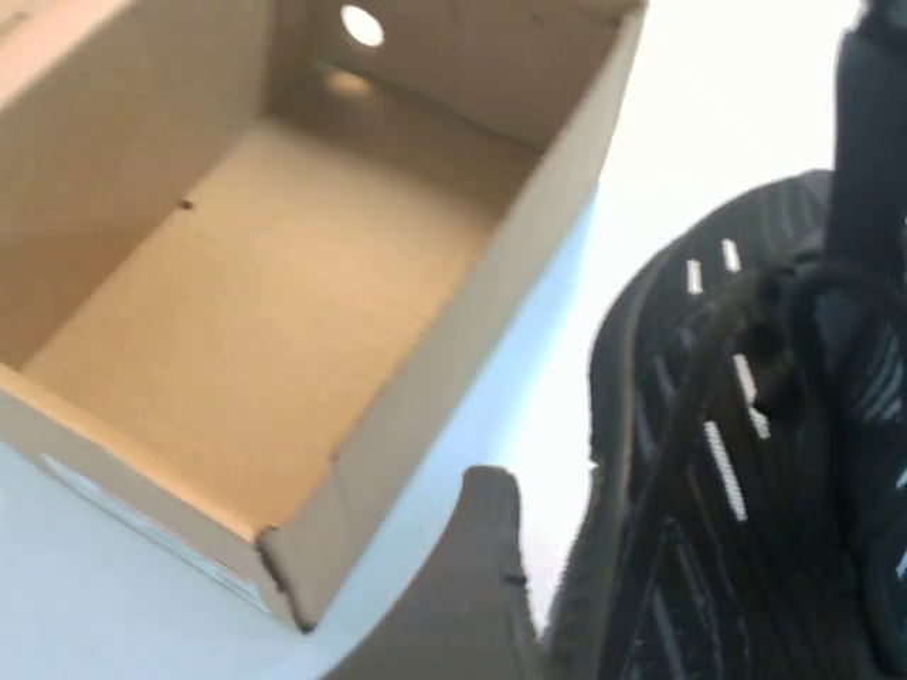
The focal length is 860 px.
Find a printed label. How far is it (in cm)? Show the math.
Position in the image: (71, 478)
Opposite edges: (44, 461), (263, 601)
Apparent span = √((263 - 44)² + (601 - 461)²) = 260 px
Real span ≈ 11.4 cm
Distance = focal length × real span / apparent span = 860 × 11.4 / 260 = 37.7 cm
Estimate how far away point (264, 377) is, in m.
0.439
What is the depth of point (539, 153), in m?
0.522
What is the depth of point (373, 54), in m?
0.521
